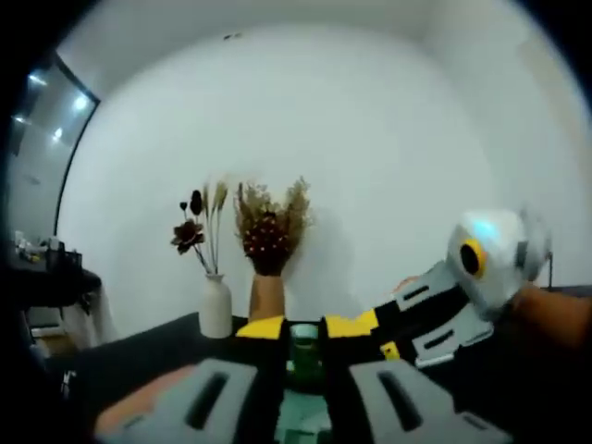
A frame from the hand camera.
Of the point at (412, 150) and the brown vase at (267, 297), which one is farther from the camera? point at (412, 150)
how far the brown vase at (267, 297) from the point at (451, 103)
Answer in centimetres. Just the number. 112.6
camera to the white vase at (216, 306) distance pls
Answer in centimetres. Just the number. 33.6
Distance of the white vase at (216, 306) relative to the point at (275, 235) (centimetres)? Just the number. 19.0
Does the point at (451, 103) appear deeper in the image than the point at (320, 242)? Yes.
